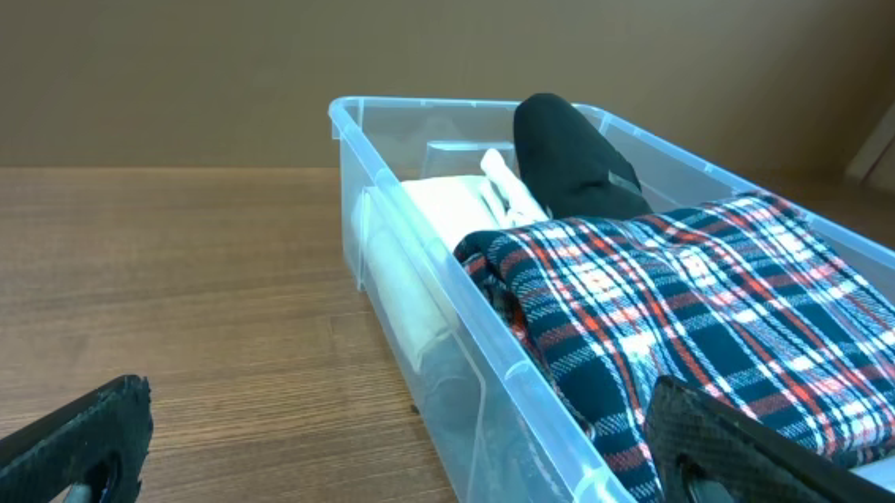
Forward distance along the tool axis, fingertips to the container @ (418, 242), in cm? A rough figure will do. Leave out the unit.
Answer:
15
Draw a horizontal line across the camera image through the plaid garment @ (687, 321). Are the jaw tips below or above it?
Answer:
Below
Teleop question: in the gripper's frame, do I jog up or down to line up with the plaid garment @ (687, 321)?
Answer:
down
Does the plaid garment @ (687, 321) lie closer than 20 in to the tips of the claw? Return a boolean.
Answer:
True
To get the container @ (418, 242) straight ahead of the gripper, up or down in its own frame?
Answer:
down
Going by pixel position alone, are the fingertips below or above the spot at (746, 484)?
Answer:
Above
